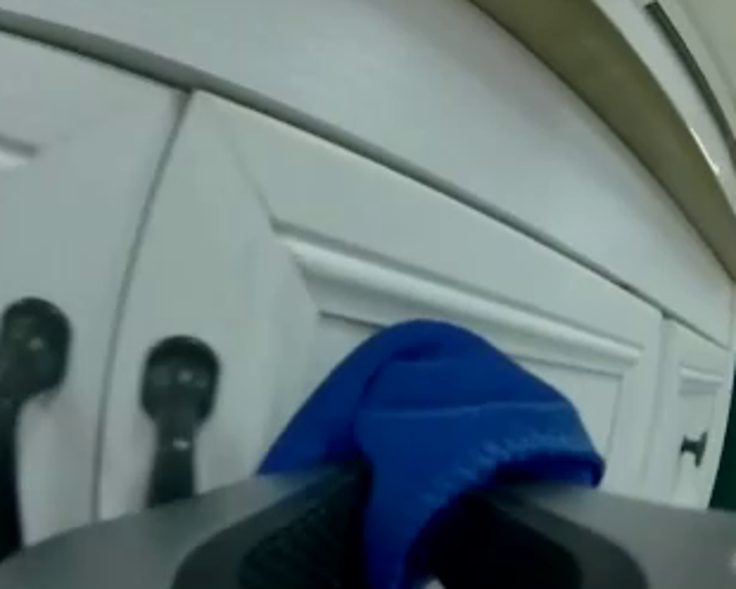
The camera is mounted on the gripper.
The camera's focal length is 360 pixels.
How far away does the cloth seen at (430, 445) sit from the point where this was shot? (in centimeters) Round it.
Depth: 8 centimetres.

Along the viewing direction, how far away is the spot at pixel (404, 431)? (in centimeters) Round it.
Close to 9 centimetres.

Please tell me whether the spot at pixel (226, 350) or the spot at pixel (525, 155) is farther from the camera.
The spot at pixel (525, 155) is further away.

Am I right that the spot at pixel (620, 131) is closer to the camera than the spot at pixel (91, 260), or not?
No.

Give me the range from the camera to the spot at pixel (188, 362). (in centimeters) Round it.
Looks like 8 centimetres.

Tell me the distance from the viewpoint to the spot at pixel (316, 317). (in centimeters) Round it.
Roughly 10 centimetres.

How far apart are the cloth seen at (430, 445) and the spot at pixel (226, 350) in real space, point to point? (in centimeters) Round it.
roughly 6 centimetres

